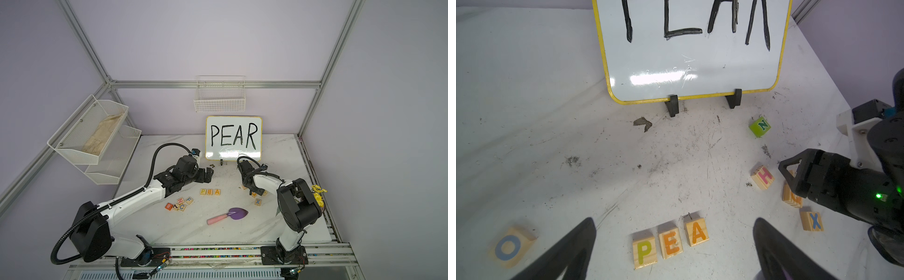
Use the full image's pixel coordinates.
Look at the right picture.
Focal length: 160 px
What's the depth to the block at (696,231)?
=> about 23.4 cm
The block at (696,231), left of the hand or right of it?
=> right
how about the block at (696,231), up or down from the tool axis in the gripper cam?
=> down
